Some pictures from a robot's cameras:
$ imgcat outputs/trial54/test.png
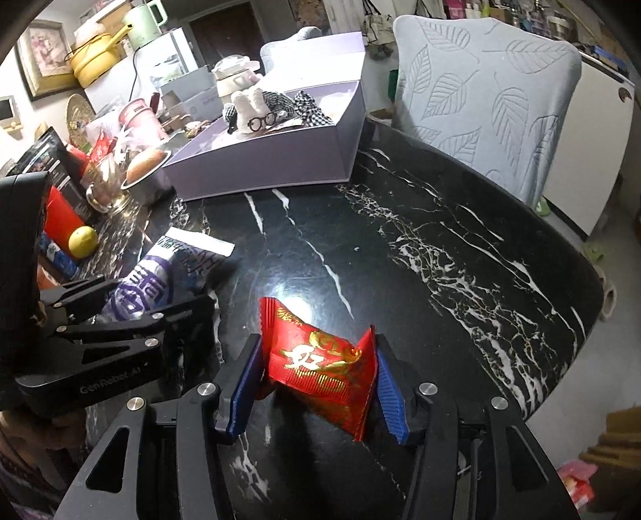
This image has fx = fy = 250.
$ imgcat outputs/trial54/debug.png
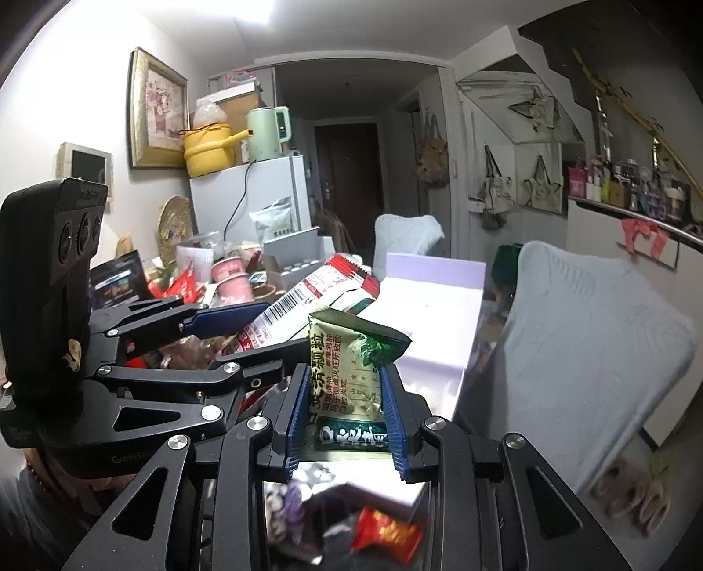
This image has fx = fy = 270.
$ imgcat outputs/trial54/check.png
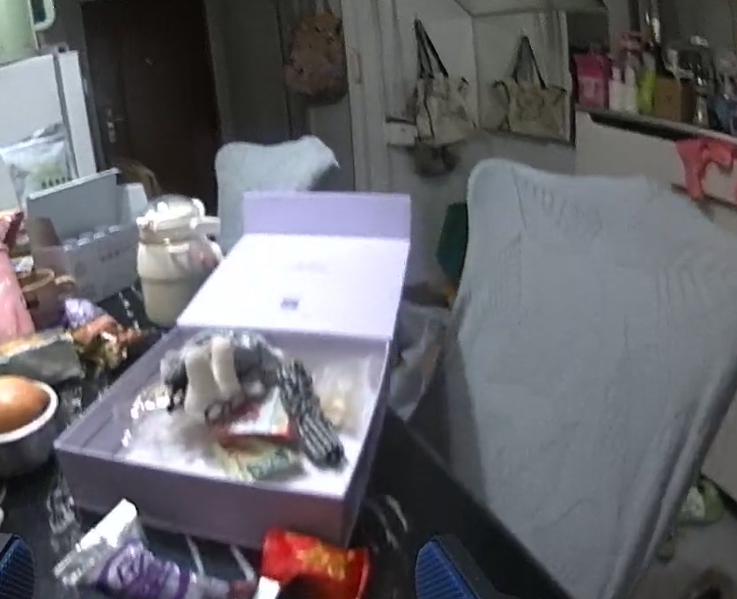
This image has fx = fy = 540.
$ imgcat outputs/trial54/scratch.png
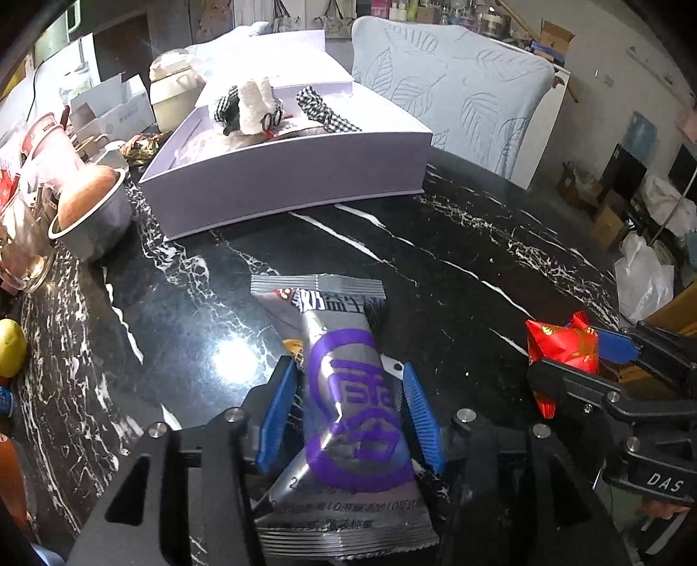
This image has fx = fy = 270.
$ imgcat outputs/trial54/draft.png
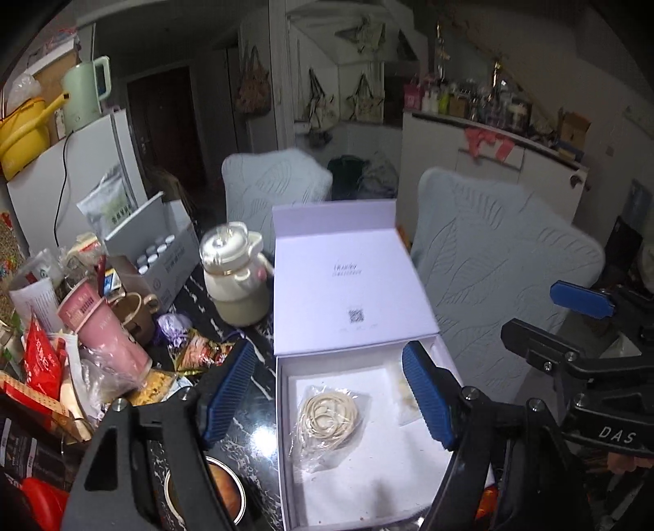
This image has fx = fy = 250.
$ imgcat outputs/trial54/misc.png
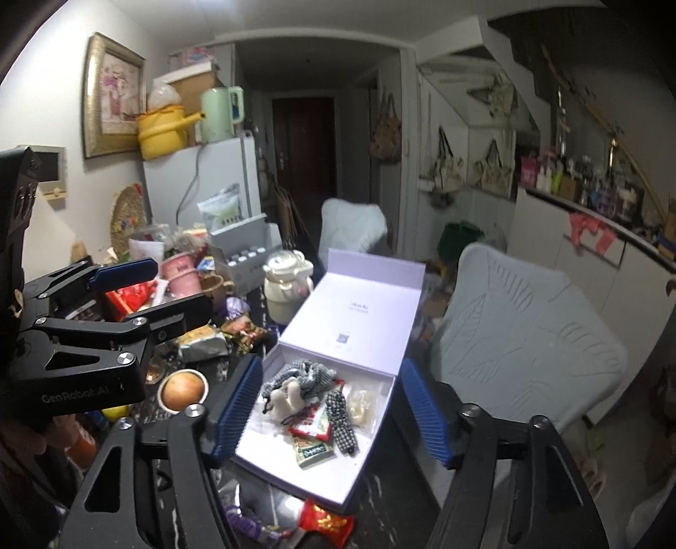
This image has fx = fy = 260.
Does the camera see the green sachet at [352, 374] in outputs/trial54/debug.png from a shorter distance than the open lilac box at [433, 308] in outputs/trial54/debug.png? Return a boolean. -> true
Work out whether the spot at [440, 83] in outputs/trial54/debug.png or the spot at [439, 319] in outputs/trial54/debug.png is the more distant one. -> the spot at [440, 83] in outputs/trial54/debug.png
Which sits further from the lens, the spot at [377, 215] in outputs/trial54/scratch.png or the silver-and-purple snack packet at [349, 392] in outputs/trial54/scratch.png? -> Probably the spot at [377, 215] in outputs/trial54/scratch.png.
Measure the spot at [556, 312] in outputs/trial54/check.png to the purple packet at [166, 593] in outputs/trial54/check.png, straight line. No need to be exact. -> About 526 mm apart.
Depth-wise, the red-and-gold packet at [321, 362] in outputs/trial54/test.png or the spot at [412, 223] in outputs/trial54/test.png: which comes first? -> The red-and-gold packet at [321, 362] in outputs/trial54/test.png is the nearer one.
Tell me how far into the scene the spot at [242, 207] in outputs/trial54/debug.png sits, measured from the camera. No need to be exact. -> Roughly 1028 mm from the viewpoint.
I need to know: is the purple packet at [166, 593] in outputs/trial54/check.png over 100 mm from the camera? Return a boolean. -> true
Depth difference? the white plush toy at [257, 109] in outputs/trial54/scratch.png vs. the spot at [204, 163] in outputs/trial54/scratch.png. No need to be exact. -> Roughly 48 mm.
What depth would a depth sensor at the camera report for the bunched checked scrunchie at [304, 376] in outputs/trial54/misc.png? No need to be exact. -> Around 378 mm.
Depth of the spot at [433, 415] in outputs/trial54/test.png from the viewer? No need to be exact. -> Somewhere near 61 mm.
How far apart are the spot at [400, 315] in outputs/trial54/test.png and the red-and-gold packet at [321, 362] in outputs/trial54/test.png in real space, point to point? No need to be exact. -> That's roughly 61 mm.
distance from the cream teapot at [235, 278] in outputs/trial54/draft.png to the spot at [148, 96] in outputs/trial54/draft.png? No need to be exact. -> Approximately 3621 mm.
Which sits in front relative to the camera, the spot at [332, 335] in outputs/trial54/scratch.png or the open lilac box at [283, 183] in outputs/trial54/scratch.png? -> The spot at [332, 335] in outputs/trial54/scratch.png sits closer.
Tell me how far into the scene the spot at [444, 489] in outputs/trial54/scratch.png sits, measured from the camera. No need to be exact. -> The camera is 92 mm from the spot at [444, 489] in outputs/trial54/scratch.png.
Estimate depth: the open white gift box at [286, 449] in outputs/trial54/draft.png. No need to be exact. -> Roughly 232 mm.
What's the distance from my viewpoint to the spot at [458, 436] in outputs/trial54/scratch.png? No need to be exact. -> The camera is 73 mm from the spot at [458, 436] in outputs/trial54/scratch.png.
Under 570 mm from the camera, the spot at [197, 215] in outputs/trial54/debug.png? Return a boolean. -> false
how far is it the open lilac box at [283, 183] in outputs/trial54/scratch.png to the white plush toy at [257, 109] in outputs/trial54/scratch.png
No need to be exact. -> It comes to 97 mm.
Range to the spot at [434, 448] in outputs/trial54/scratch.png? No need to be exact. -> Roughly 72 mm from the viewpoint.
